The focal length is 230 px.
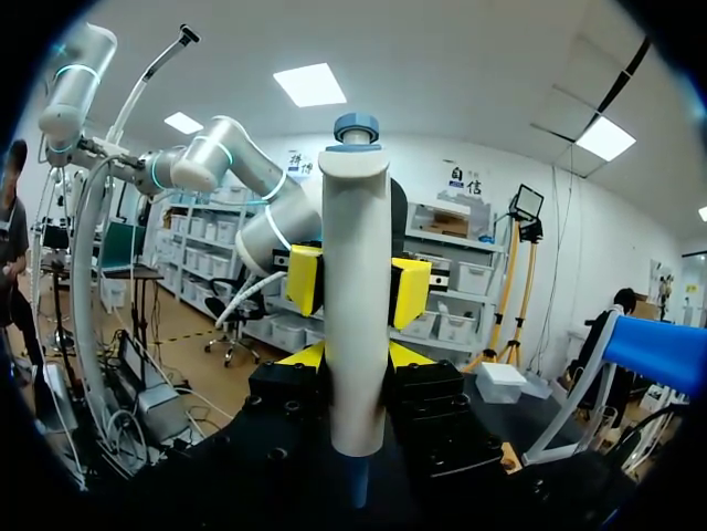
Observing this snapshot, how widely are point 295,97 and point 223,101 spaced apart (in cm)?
104.6

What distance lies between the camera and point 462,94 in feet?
5.02

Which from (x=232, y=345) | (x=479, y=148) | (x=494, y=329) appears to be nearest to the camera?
(x=494, y=329)

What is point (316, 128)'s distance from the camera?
105.84 inches

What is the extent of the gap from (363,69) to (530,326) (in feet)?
9.71

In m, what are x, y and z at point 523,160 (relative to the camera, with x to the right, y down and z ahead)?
(1.938, -1.145, 2.056)

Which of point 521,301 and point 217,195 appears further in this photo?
point 217,195

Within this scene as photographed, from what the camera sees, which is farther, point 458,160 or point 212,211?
point 212,211

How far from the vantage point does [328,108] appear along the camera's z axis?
2215 millimetres

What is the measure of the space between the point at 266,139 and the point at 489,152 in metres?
3.05

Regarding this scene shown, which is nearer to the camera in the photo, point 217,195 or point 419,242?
point 419,242

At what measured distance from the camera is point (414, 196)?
234.8 centimetres

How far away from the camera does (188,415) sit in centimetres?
74.2

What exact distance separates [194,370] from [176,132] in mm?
4122

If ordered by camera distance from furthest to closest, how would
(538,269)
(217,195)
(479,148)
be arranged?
1. (217,195)
2. (479,148)
3. (538,269)

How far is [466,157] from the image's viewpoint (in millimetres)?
2240

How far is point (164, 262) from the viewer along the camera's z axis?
2868 millimetres

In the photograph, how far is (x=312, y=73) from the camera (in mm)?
1597

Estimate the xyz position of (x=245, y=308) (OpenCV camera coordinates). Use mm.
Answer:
(-915, 403, 1714)

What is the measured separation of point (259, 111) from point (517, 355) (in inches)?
153.43

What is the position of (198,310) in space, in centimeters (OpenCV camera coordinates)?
(-212.7, 68.8, 251.9)

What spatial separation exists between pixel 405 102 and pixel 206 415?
115.82 inches

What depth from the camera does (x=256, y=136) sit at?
9.945 feet
